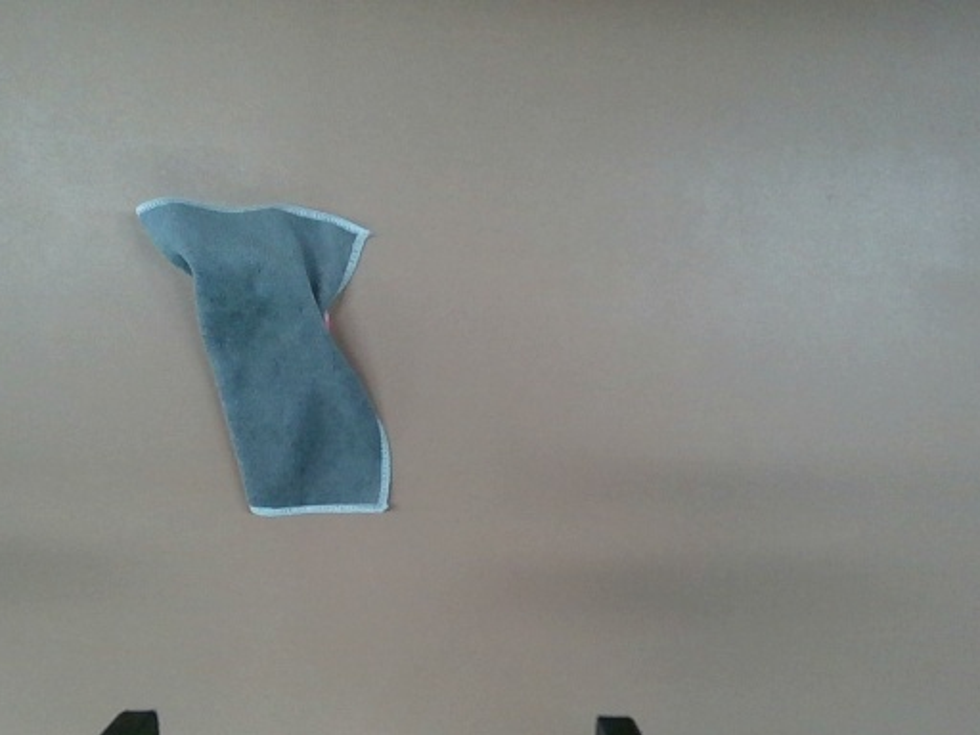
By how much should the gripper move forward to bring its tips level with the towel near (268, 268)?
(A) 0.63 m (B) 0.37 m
(B)
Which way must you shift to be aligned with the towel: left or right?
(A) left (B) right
(A)
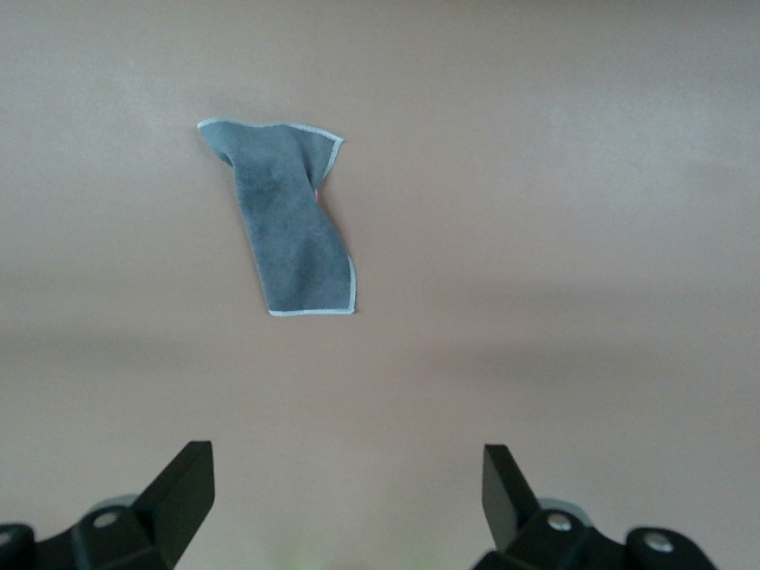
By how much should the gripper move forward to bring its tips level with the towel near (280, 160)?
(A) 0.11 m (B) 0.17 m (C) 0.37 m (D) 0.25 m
(C)
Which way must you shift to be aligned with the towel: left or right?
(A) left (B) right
(A)
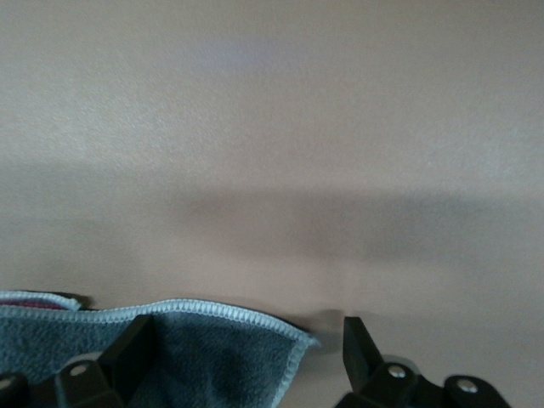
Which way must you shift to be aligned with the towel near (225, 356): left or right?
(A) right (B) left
(B)
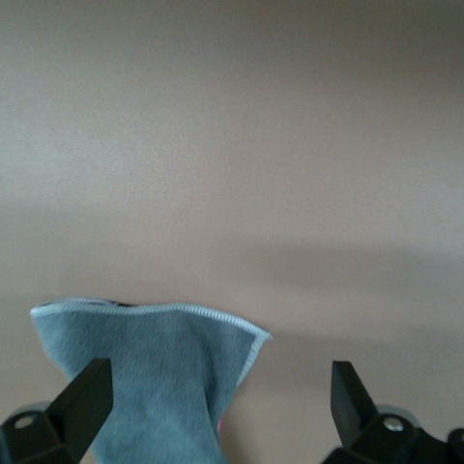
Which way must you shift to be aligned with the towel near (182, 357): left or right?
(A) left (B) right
(A)
